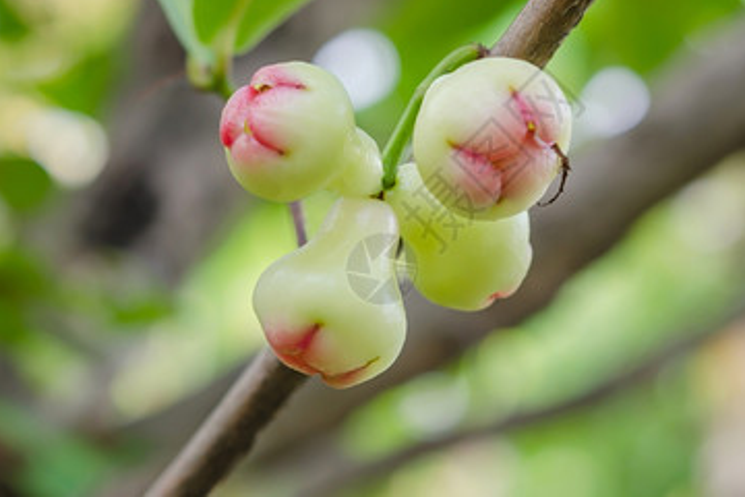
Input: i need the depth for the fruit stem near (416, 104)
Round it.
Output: 34cm
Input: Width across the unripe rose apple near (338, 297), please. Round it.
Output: 3cm
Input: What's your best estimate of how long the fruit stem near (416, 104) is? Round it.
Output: 4cm
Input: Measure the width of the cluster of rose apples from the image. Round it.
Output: 8cm
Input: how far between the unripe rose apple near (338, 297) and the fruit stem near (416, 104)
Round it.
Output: 4cm
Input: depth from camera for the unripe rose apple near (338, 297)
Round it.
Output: 33cm
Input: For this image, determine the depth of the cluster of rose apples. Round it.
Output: 35cm
